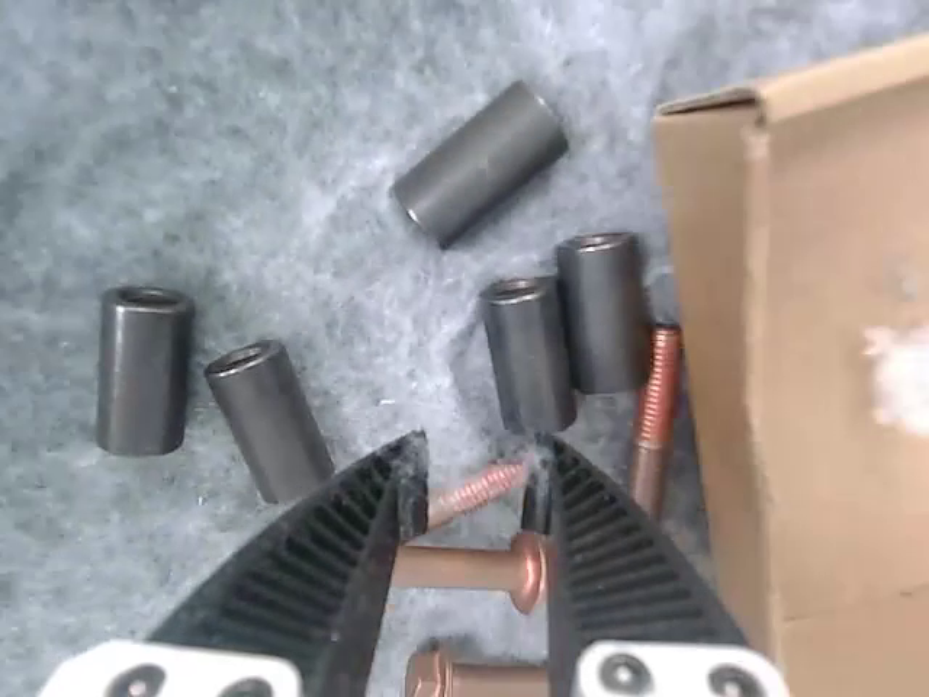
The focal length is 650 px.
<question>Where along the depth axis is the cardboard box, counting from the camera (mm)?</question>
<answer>148 mm.</answer>
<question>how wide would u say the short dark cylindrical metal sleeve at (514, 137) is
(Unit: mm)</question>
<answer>16 mm.</answer>
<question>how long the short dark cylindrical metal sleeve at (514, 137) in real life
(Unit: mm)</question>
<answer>35 mm.</answer>
